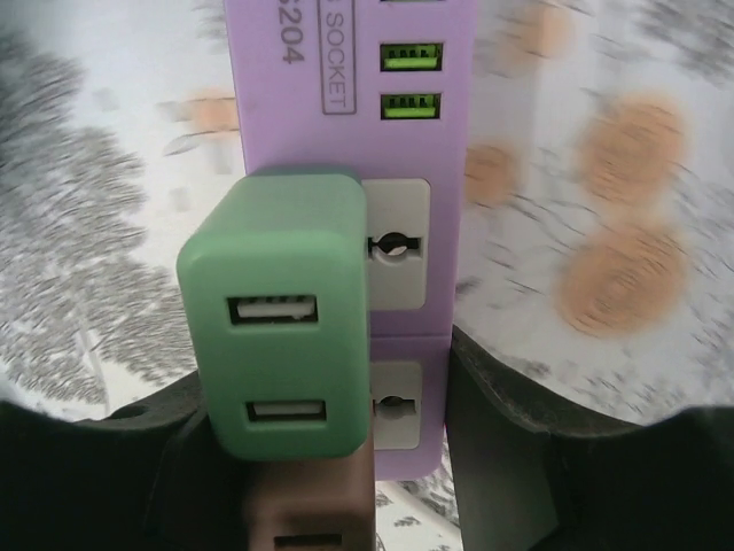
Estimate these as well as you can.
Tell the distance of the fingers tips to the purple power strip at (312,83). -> It measures 8.3 cm.
